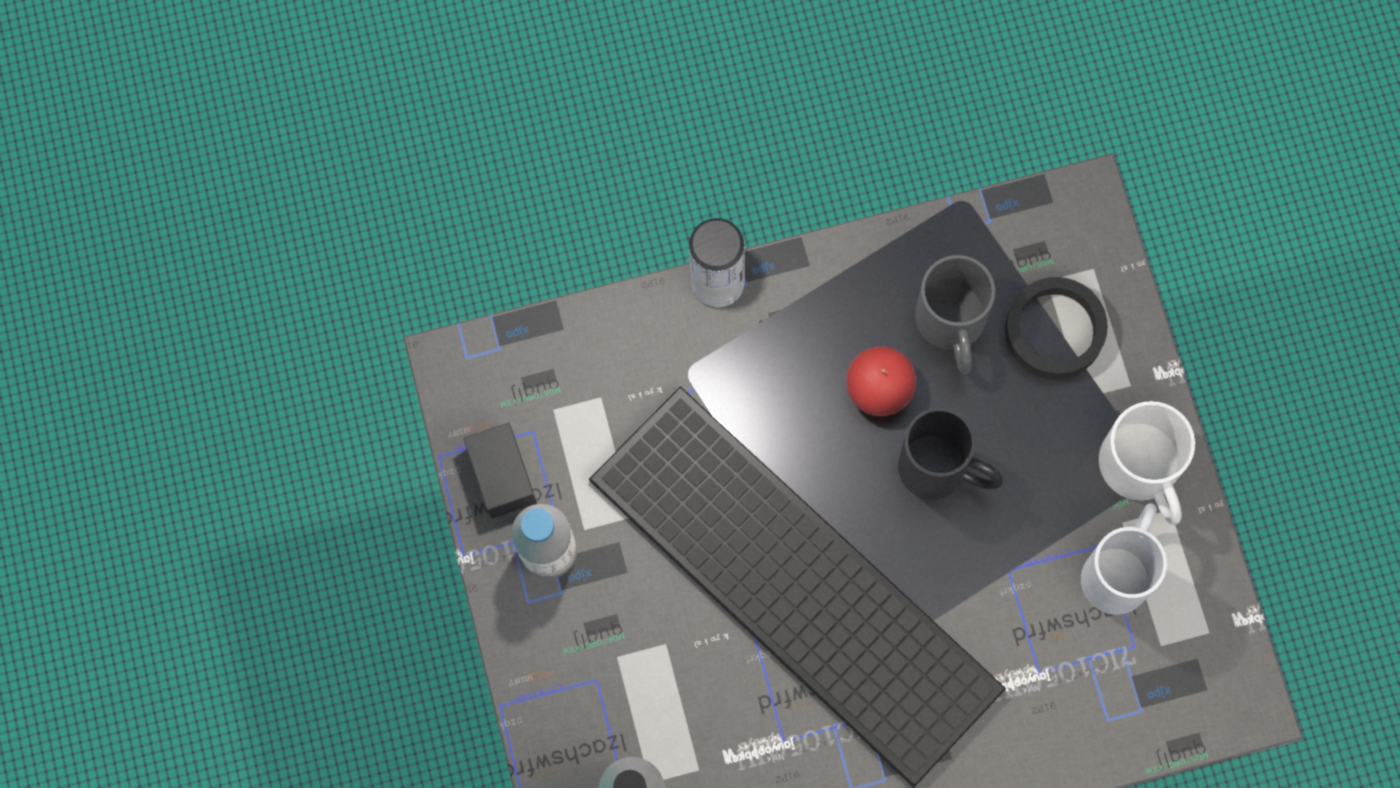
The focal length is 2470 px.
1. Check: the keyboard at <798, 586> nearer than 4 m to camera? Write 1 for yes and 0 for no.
1
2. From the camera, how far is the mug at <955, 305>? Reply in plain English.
Looks like 2.47 m.
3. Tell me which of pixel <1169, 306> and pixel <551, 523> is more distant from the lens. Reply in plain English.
Pixel <1169, 306>, by depth.
